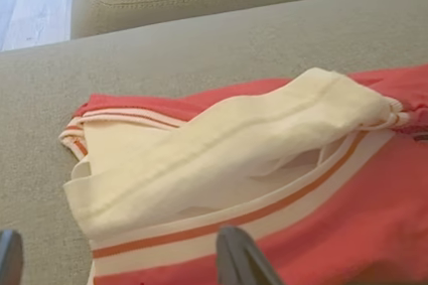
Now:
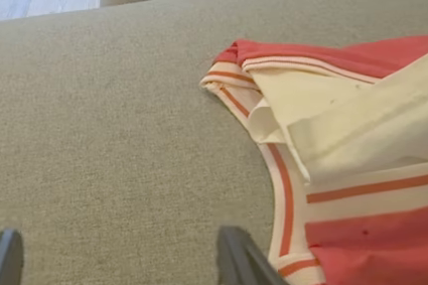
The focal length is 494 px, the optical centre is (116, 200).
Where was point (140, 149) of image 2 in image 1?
hidden
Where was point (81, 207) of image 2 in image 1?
[32, 250]
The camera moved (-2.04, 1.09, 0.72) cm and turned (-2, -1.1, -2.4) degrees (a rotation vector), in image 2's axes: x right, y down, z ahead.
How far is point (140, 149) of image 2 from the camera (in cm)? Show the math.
Same point in image 1: hidden, so can't triangulate
Estimated depth ≈ 26.0 cm
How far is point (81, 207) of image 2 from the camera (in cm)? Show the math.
Same point in image 1: (32, 250)
Lens distortion: small
Corrected for the turn = (32, 250) rotated by (2, 1.1, 2.4) degrees = (40, 229)
Parallax in x = 40 - 81 = -41 px
Pixels from centre = 40 - 116 = -76 px
Depth = (focal length * move right - pixels from centre * move ahead) / parallax = (494 * (-2.04) - (-76) * 0.72) / (-41) = (-1007.76 - (-54.72)) / (-41) = -953.04 / (-41) = 23.2 cm
